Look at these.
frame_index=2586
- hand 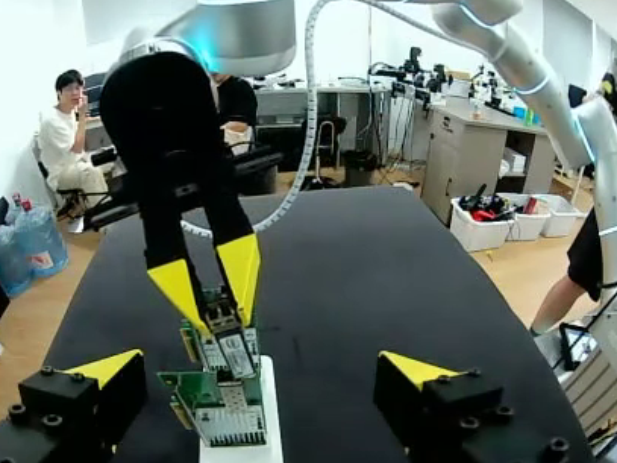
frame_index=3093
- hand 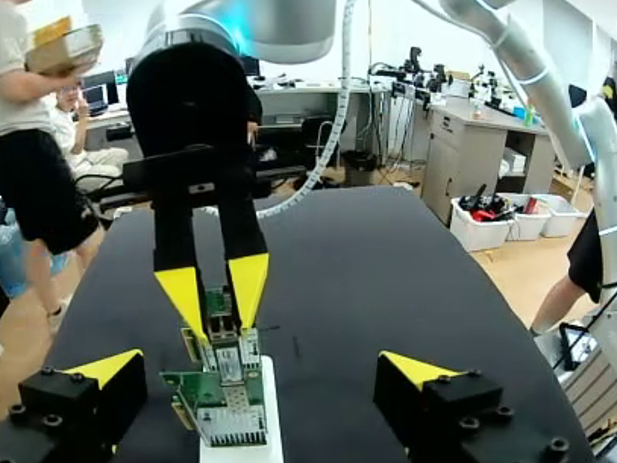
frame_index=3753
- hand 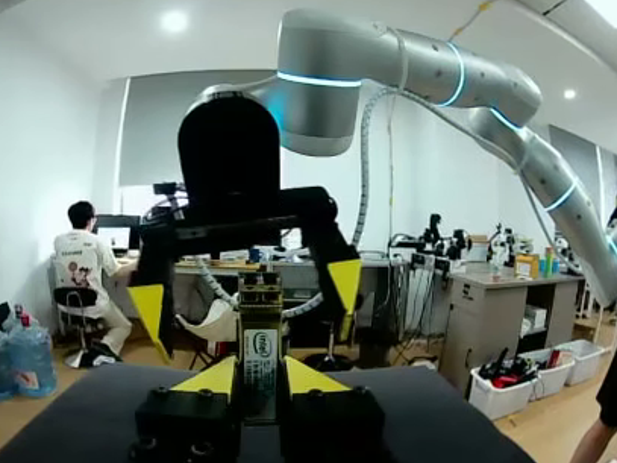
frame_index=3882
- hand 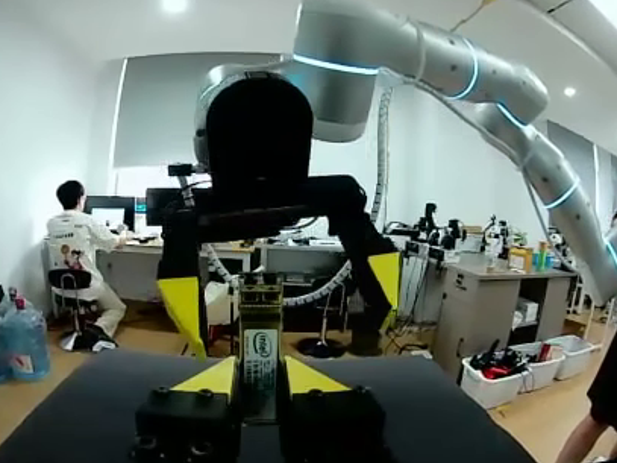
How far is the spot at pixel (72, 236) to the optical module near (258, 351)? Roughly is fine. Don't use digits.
Two hundred twenty centimetres
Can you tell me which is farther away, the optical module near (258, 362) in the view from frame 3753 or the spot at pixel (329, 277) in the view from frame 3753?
The spot at pixel (329, 277) in the view from frame 3753
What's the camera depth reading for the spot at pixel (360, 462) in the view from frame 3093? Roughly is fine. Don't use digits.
Twenty-five centimetres
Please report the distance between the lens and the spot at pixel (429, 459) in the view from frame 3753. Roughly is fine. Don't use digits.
Thirty-one centimetres
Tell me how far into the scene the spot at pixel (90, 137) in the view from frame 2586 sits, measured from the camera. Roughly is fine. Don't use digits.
Two hundred forty-one centimetres
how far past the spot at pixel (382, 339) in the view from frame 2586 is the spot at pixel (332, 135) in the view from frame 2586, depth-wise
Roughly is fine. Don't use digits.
One hundred eighty-two centimetres
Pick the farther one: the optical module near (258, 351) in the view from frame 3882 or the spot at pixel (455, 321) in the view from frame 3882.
The spot at pixel (455, 321) in the view from frame 3882
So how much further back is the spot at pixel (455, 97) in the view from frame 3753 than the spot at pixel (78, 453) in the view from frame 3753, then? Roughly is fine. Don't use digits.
Fifteen centimetres
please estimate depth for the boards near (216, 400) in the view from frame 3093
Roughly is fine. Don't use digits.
Nineteen centimetres
